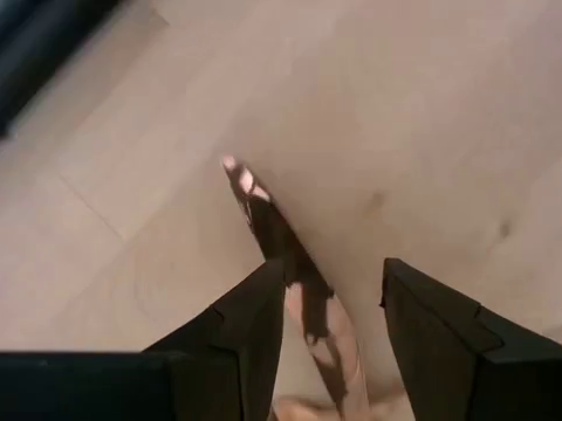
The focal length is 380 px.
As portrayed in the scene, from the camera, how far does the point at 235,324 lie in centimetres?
6.7

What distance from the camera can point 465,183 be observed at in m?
0.143

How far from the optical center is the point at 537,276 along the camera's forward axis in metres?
0.142

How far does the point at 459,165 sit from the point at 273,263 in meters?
0.087

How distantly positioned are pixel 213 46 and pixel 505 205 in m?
0.129

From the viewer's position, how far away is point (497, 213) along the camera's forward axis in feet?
0.466

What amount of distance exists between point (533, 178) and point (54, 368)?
0.524 ft

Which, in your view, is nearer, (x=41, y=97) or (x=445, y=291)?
(x=445, y=291)

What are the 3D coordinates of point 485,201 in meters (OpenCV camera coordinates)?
(0.079, -0.003, 0.142)

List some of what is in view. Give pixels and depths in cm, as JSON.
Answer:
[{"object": "copper handle", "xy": [310, 306], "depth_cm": 14.9}]

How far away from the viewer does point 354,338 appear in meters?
0.150

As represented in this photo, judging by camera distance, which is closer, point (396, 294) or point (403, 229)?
point (396, 294)

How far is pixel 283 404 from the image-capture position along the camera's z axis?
15.2 cm

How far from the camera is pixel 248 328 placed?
6.6cm

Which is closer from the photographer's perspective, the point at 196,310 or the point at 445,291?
the point at 445,291

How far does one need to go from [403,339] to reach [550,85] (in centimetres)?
11.7

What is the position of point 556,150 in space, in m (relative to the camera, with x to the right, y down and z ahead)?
(0.106, -0.023, 0.138)

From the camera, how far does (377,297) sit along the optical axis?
0.148 meters
